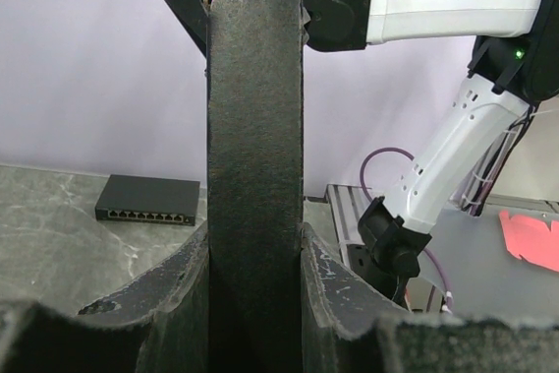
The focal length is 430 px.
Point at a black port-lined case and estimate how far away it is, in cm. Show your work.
Pixel: (148, 200)
Edges: (100, 197), (198, 203)
Size in pixels = sqrt((198 - 100)**2 + (203 - 197)**2) = 98 px
True size ~ 16.0 cm
Distance from the camera = focal length * true size / size in pixels = 430 * 16.0 / 98 = 70.2 cm
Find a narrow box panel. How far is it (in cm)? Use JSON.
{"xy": [254, 116], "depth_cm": 11.3}
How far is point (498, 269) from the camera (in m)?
0.725
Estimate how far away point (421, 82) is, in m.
0.771
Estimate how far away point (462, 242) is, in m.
0.772
